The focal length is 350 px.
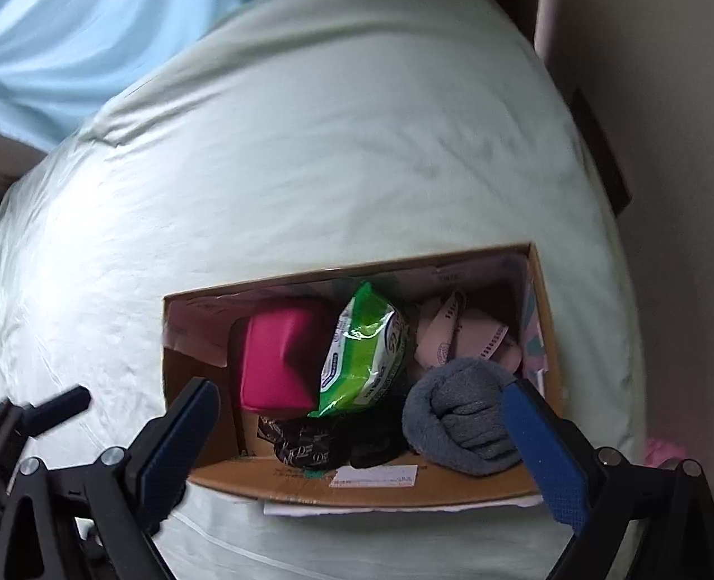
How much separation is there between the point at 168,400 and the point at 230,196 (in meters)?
0.254

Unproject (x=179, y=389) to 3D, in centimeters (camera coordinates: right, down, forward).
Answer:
(-15.8, 9.0, 26.8)

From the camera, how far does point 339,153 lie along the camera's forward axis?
1.176ft

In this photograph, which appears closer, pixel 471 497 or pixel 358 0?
pixel 471 497

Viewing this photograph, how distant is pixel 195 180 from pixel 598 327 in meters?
0.503

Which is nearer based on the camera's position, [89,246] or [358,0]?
[358,0]

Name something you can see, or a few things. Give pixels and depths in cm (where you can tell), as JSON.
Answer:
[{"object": "white paper label", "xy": [373, 476], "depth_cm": 23.1}, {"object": "light blue curtain", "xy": [76, 10]}, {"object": "small dark rectangular plate", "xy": [600, 153], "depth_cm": 45.7}]

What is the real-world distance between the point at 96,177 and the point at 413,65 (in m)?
0.623

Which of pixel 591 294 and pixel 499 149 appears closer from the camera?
pixel 591 294

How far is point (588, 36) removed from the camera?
34.4 cm

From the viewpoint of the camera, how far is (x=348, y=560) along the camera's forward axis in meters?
0.270

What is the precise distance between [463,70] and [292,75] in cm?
23.3

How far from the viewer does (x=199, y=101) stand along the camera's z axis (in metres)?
0.453

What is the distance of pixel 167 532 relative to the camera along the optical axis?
33.3 centimetres

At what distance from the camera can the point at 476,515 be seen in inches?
9.74

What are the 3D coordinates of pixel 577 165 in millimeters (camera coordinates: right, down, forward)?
(214, -119, 267)

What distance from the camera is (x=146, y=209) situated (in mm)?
444

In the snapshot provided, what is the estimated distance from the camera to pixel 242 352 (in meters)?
0.339
